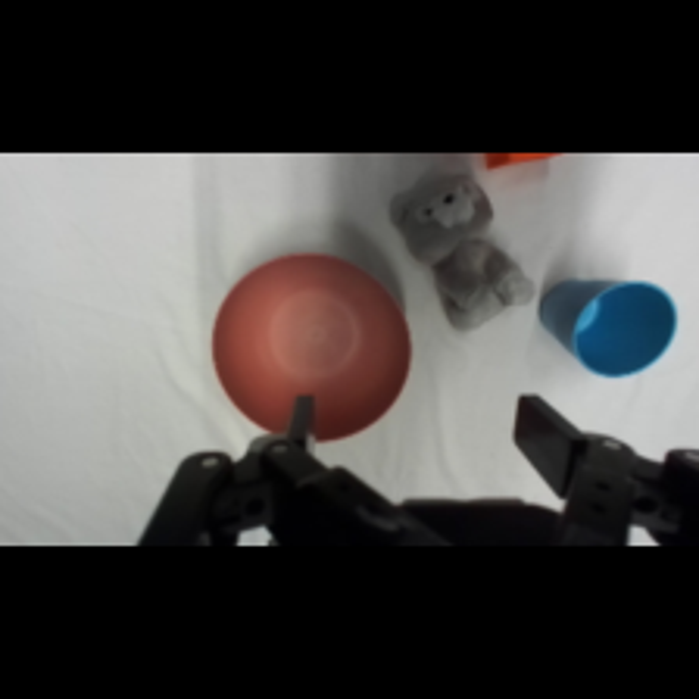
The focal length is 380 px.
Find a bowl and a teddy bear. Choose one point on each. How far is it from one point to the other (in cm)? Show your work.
Bowl: at (313, 344), depth ≈ 39.4 cm
Teddy bear: at (457, 251), depth ≈ 31.6 cm
Offset in the image plane ≈ 14.9 cm
Depth offset = 39.4 - 31.6 = 7.8 cm
Total distance = √(offset in the image plane² + depth offset²) = √(14.9² + 7.8²) = 16.8 cm
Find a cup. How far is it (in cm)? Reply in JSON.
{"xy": [610, 326], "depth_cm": 35.4}
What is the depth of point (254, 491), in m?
0.102
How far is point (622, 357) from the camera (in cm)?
32.6
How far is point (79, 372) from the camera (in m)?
0.408
